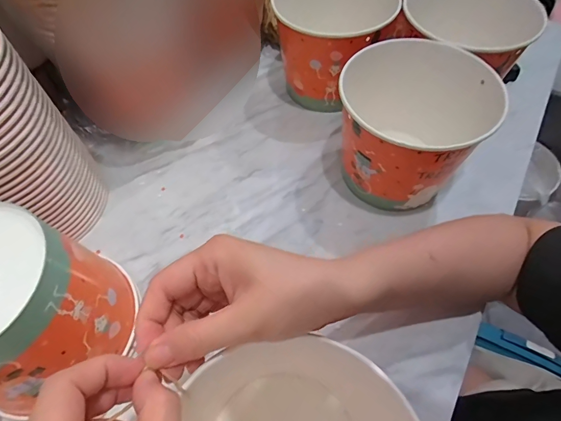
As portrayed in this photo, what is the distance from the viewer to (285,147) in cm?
50.4

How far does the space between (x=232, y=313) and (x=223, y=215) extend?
249 millimetres

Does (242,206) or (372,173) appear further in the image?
(242,206)

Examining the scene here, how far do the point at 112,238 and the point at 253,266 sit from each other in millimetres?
285

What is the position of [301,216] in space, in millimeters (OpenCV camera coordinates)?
(26, 7, 440)

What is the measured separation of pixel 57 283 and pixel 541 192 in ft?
2.472

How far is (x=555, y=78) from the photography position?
618 millimetres

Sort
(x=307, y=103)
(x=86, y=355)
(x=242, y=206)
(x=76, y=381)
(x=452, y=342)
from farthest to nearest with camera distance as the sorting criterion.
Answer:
1. (x=307, y=103)
2. (x=242, y=206)
3. (x=452, y=342)
4. (x=86, y=355)
5. (x=76, y=381)

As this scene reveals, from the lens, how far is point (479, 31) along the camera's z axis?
1.814 ft

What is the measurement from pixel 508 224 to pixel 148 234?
38.7 centimetres

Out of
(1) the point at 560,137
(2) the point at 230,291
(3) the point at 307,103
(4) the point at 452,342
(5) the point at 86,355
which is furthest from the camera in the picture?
(1) the point at 560,137

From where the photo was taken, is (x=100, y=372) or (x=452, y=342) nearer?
(x=100, y=372)

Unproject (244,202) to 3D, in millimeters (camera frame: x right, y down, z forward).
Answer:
(-47, -11, 455)

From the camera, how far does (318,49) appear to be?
0.439 metres

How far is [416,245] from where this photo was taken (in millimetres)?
280

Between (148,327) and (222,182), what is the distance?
28.4cm

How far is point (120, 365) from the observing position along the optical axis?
0.187 m

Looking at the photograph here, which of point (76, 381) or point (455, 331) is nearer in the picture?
point (76, 381)

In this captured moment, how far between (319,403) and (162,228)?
10.45 inches

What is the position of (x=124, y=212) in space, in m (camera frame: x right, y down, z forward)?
(-0.197, 0.002, 0.448)

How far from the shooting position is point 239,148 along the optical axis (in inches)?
19.66

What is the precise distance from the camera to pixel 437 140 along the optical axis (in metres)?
0.468

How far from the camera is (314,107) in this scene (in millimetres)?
537
